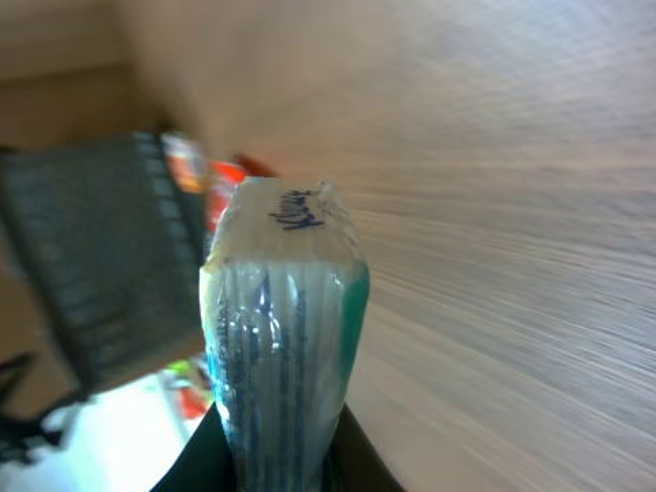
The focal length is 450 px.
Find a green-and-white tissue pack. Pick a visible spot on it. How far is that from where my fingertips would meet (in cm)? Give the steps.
Where the fingertips would meet: pixel (280, 408), depth ≈ 9.5 cm
Green-and-white tissue pack: pixel (283, 272), depth ≈ 6.0 cm
Ahead = object depth - fingertip depth = 6.0 - 9.5 = -3.5 cm
Right of the fingertips ≈ 0.0 cm
Down from the fingertips ≈ -3.1 cm
Distance = √(ahead² + right² + down²) = √((-3.5)² + 0.0² + (-3.1)²) = 4.7 cm
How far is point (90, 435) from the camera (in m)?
2.619
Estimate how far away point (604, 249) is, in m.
0.135
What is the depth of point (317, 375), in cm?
6.4
